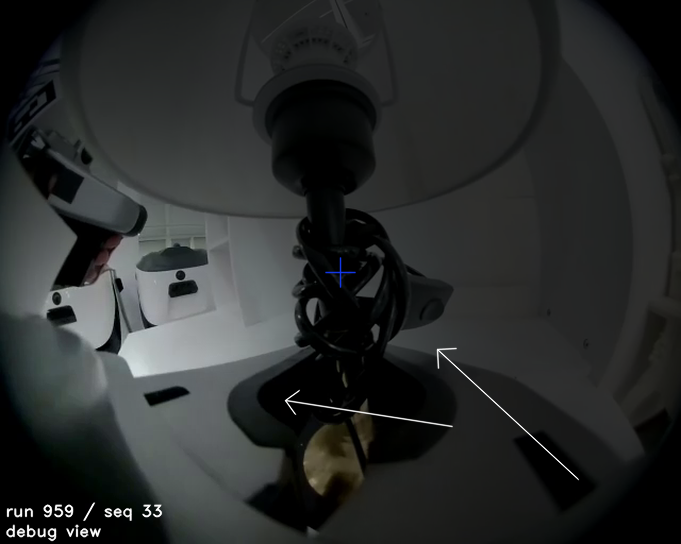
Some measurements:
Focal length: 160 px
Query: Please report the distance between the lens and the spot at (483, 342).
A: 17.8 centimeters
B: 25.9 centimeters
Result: B
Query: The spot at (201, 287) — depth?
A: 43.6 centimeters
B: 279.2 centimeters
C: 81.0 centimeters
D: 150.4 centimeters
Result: C
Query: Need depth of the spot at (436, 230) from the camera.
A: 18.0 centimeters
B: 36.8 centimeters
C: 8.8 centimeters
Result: B
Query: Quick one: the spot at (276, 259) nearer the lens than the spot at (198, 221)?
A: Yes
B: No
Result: A
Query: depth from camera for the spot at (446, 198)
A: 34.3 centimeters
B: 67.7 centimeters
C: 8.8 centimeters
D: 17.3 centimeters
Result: A
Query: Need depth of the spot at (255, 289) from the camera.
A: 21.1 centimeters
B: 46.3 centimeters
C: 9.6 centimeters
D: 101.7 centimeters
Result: B
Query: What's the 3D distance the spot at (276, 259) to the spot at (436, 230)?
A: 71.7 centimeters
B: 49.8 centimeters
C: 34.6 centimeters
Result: B
